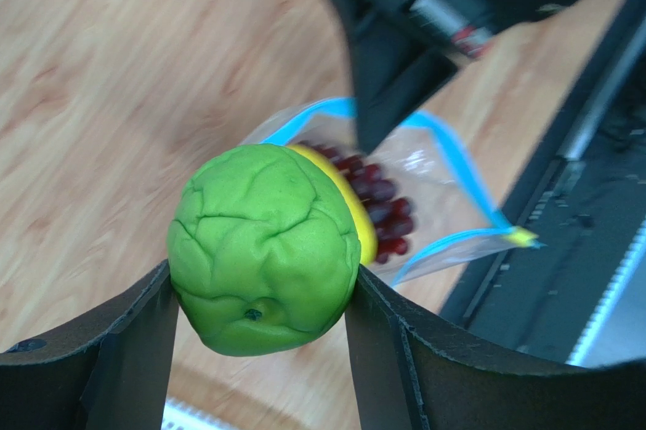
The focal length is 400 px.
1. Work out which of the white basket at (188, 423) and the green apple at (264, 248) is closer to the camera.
the green apple
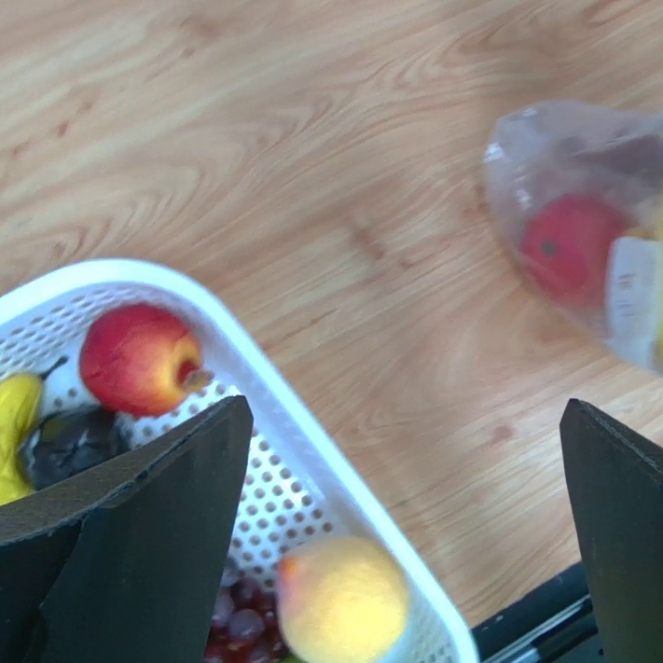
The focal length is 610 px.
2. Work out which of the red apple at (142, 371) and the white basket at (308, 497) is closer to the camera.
the red apple
